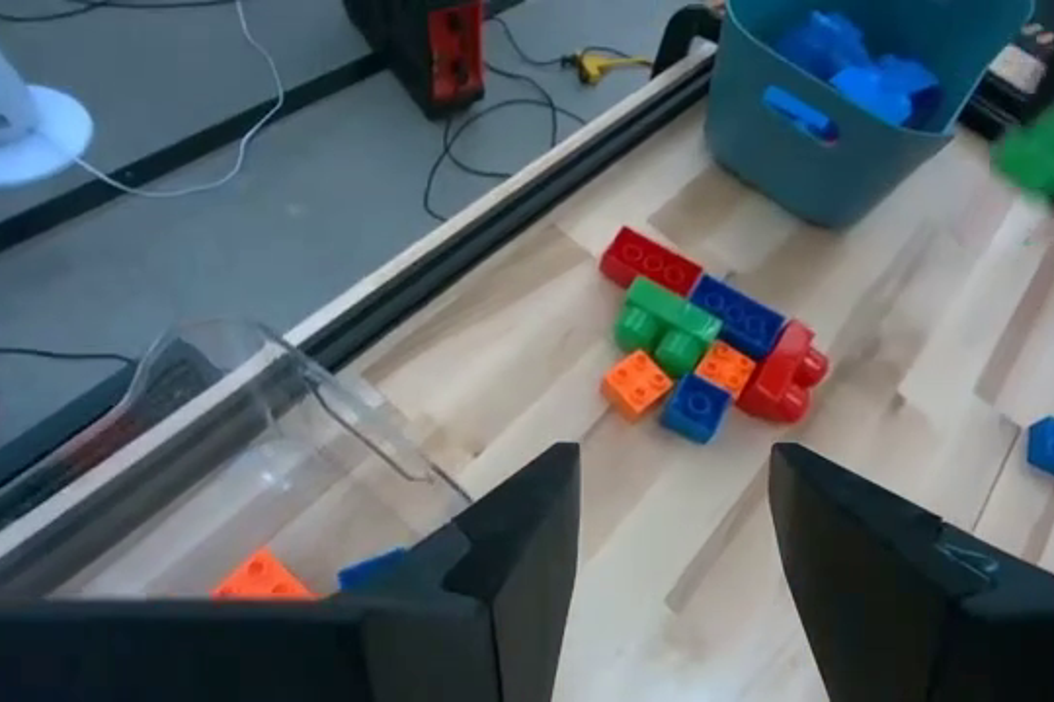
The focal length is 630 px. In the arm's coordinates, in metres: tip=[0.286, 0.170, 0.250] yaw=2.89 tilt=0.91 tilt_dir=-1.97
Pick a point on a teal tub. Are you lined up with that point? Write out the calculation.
Teal tub: at (850, 145)
Where the gripper would land, going straight down: (552, 650)
Offset right in the picture ≈ 0.177 m
Offset up in the picture ≈ 0.304 m
Picture right, in the arm's axes = (cos(yaw), sin(yaw)) = (cos(2.89), sin(2.89)) = (-0.969, 0.249)
Picture up, in the arm's axes = (-sin(yaw), cos(yaw)) = (-0.249, -0.969)
Move = offset right × picture right + offset up × picture up = 0.177 × (-0.969, 0.249) + 0.304 × (-0.249, -0.969) = (-0.247, -0.251) m
Target = tip + move = (0.286, 0.170) + (-0.247, -0.251) = (0.039, -0.081) m
Distance to move = √((-0.247)² + (-0.251)²) = 0.352 m
Lined up (within 0.02 m)? 0.352 ≥ 0.02, so no
